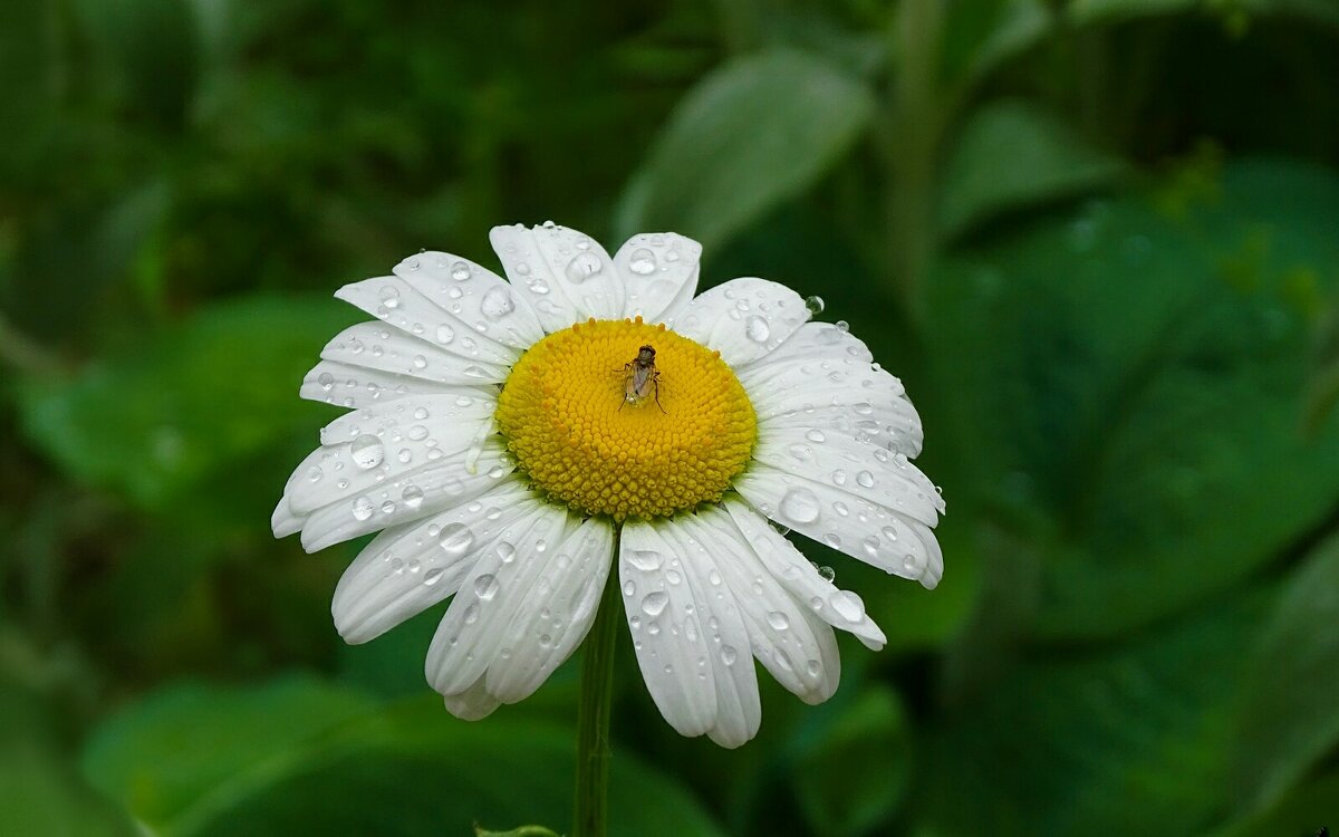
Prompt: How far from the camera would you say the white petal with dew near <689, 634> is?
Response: 6.1 inches

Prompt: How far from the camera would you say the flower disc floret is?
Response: 6.6 inches

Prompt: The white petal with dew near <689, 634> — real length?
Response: 0.8 inches

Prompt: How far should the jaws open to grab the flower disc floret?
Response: 0.9 inches

